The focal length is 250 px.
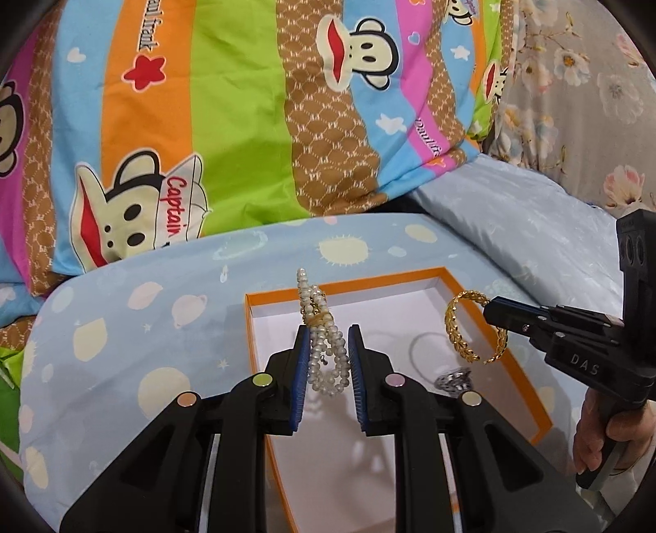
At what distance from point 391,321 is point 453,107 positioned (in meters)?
0.63

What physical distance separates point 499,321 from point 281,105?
0.39 meters

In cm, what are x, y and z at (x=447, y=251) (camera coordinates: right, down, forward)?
(17.2, -2.1, 33.6)

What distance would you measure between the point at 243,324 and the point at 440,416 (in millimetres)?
187

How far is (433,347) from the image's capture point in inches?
8.31

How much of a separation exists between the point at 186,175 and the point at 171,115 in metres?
0.09

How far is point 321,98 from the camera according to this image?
1.203 feet

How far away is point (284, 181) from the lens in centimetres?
34.7

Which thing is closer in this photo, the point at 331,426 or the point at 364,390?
the point at 364,390

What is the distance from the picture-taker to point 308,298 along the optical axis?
0.14 meters

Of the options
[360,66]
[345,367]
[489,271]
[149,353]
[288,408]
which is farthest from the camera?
[360,66]

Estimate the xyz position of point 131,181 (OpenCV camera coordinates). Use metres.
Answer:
(-0.253, -0.108, 0.238)

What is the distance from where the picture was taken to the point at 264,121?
315 millimetres

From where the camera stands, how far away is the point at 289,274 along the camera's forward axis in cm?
26.5

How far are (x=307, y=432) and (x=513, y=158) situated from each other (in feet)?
4.07

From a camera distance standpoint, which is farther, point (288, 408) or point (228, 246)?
point (228, 246)

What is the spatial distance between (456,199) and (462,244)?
9.4cm

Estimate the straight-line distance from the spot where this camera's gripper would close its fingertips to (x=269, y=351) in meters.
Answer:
0.09

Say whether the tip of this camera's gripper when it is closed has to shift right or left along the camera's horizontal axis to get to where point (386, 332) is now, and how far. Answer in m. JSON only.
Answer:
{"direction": "right", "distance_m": 0.054}

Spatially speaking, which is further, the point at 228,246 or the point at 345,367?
the point at 228,246

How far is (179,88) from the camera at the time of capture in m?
0.24

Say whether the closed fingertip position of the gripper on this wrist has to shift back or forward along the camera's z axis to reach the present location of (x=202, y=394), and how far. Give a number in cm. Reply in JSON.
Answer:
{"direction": "forward", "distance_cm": 2.6}

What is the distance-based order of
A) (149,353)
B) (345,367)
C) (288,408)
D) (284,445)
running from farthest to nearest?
(149,353) > (284,445) > (345,367) > (288,408)

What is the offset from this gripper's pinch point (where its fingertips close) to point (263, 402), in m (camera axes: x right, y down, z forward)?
(-0.019, 0.006, -0.065)

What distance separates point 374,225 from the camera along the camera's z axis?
362mm

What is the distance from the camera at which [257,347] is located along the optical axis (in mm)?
196

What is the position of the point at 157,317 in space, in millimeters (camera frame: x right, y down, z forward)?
(-163, 50, 198)
